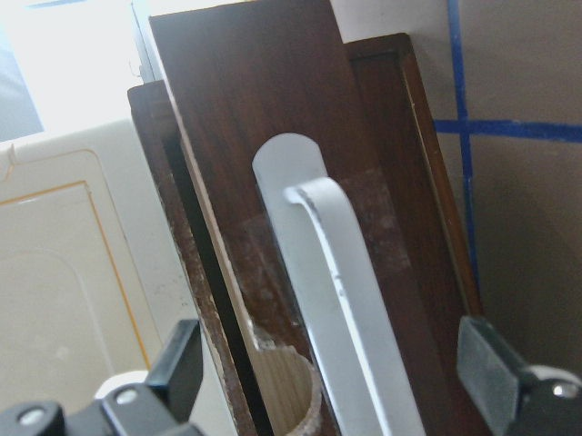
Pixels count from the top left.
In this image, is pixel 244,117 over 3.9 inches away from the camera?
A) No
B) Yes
B
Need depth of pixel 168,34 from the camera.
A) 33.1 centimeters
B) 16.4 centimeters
B
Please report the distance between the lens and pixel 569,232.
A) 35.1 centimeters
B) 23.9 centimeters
B
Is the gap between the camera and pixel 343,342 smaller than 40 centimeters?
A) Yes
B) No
A
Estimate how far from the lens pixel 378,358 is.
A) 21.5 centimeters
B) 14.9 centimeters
B
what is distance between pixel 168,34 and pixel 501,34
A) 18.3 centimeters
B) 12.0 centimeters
A
